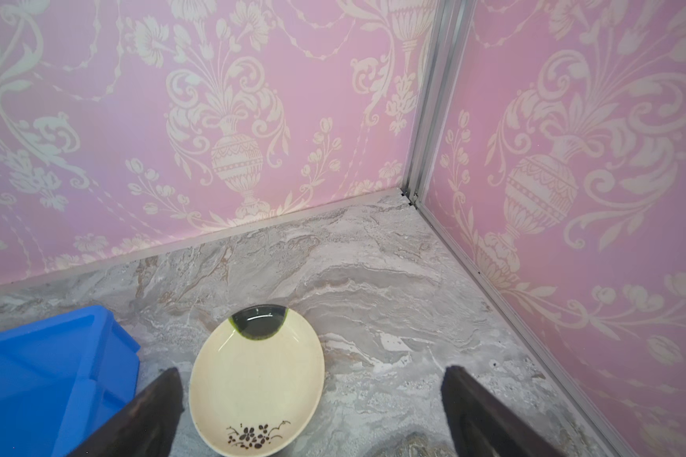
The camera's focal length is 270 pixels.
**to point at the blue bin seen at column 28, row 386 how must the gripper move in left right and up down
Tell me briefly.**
12.9 inches left and 7.9 inches down, then it's aligned.

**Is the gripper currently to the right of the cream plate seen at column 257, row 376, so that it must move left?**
yes

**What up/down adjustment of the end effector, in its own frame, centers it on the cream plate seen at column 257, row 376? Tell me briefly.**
You'd move 7.6 inches down.

